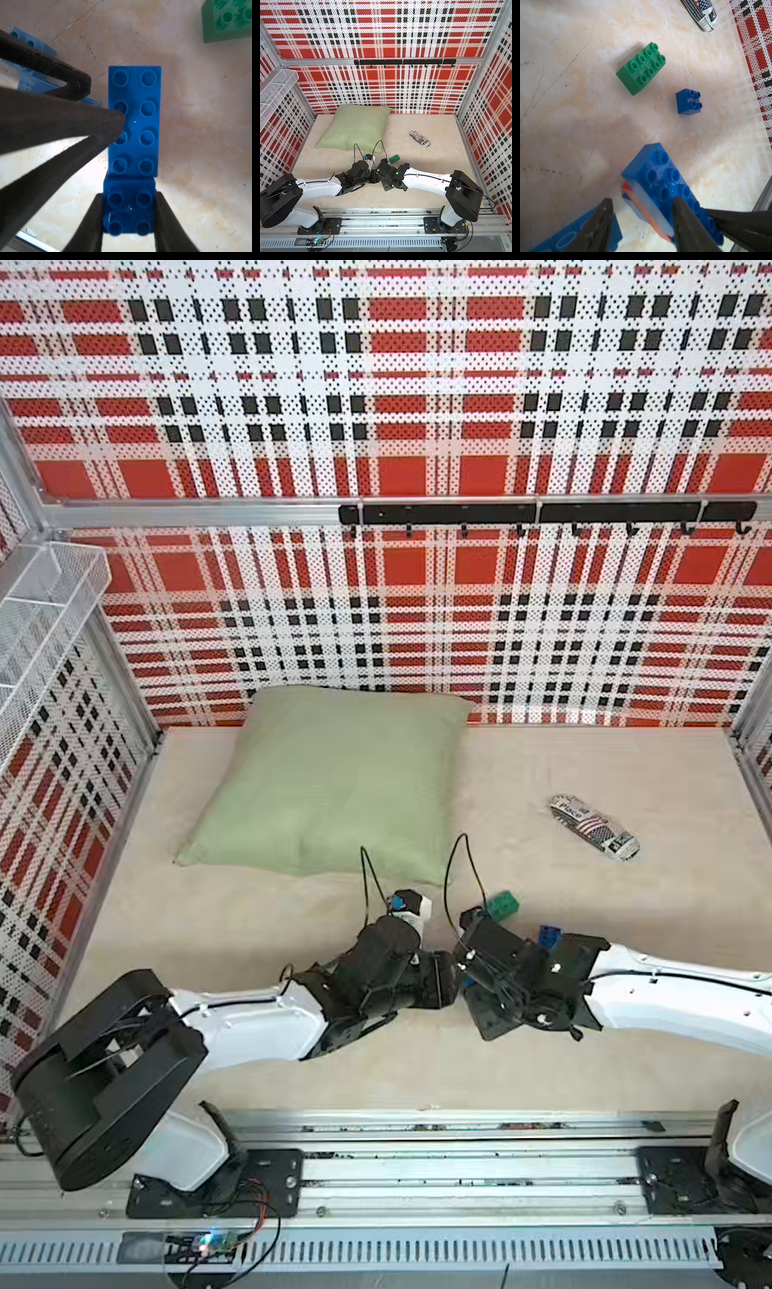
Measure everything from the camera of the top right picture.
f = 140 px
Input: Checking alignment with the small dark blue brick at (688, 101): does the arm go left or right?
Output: Right
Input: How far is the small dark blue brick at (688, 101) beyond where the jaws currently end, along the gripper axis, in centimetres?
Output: 13.7 cm
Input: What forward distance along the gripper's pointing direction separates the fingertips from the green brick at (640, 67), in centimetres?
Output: 11.1 cm
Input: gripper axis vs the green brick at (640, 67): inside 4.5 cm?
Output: Nope
